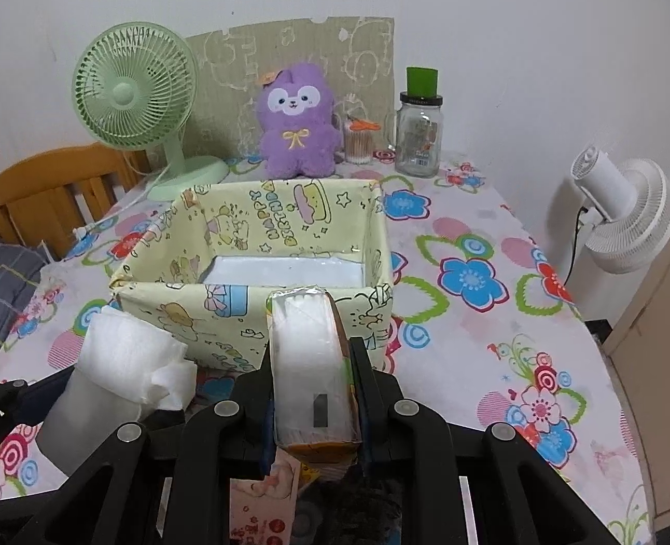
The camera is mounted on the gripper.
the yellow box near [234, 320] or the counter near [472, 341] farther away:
the counter
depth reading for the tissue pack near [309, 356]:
3.6 inches
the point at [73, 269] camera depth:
14.1 inches
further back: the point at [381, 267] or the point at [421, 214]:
the point at [421, 214]
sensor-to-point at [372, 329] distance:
7.5 inches
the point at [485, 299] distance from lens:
11.8 inches
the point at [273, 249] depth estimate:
13.1 inches
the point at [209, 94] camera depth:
21.4 inches
